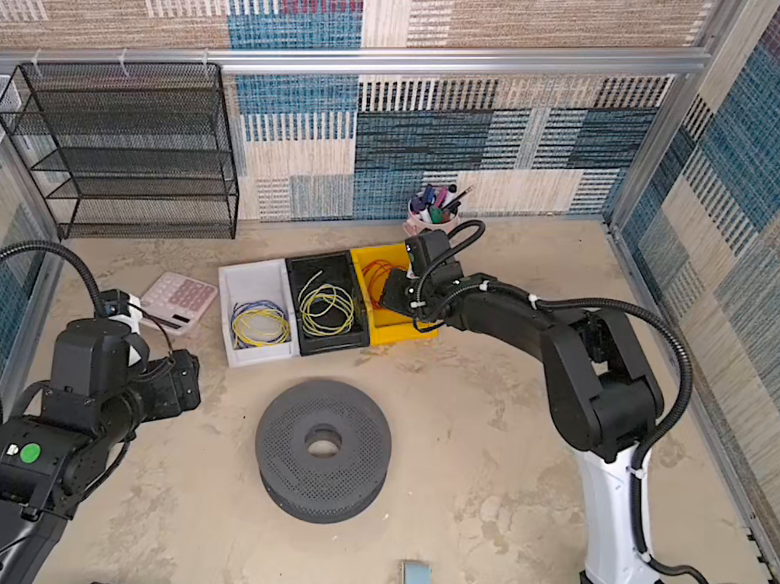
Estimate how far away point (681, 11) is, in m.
0.947
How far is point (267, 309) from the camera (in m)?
1.075
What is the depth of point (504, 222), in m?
1.269
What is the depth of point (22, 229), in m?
1.156
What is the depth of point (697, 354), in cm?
104.1
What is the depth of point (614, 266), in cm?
117.2
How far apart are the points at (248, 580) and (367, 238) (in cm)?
67.0
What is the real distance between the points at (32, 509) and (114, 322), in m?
0.179
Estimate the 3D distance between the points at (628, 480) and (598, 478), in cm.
2.8
